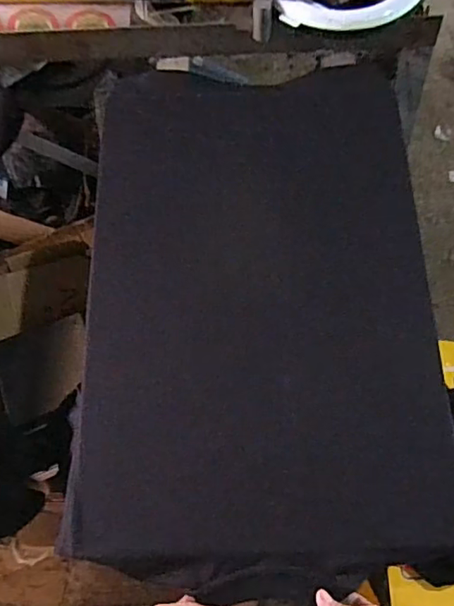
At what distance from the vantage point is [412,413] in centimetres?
58.4

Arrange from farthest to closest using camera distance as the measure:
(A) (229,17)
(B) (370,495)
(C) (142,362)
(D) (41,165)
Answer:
1. (D) (41,165)
2. (A) (229,17)
3. (C) (142,362)
4. (B) (370,495)

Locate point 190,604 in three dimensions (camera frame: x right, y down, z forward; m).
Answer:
(-0.037, 0.309, 0.519)

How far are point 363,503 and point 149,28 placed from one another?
721mm

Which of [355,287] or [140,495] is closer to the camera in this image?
[140,495]

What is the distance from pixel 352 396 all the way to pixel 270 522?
16.7cm

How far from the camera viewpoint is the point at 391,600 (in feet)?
2.90

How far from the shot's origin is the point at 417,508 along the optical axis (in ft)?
1.79

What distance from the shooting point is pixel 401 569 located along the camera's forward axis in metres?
0.92

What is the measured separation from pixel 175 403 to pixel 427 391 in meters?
0.28

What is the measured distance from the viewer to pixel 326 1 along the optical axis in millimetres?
863

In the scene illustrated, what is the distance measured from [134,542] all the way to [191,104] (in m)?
0.61

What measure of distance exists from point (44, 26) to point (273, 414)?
671 millimetres

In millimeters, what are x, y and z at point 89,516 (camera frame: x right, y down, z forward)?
(-144, 225, 549)

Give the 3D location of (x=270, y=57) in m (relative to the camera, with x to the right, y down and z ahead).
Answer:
(0.066, -0.356, 0.856)

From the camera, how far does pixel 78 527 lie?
1.786ft

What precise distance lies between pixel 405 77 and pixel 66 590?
136.2 centimetres

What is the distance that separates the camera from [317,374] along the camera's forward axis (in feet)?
2.02

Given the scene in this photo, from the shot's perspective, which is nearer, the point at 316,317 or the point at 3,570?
the point at 316,317

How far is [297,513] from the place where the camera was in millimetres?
552

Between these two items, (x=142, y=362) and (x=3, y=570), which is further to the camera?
(x=3, y=570)

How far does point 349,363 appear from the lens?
2.032 feet

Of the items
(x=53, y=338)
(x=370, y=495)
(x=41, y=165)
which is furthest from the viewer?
(x=41, y=165)
